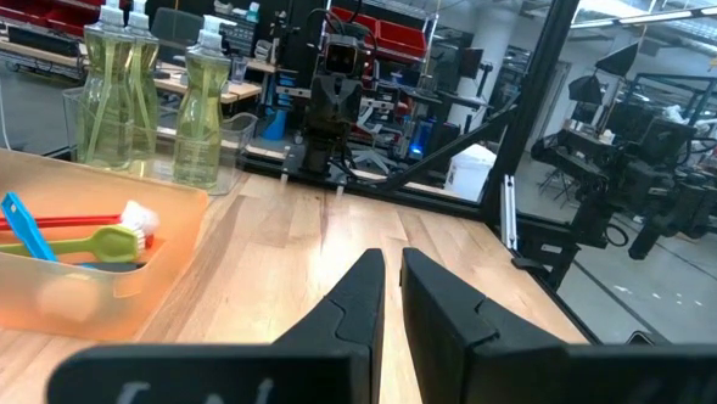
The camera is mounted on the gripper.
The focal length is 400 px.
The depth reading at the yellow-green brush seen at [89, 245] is 14.8 inches.
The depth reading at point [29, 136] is 105.0 inches.
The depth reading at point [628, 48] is 180.4 inches.
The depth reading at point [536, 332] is 2.5 inches.
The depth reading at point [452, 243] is 26.0 inches.
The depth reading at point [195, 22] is 132.1 inches.
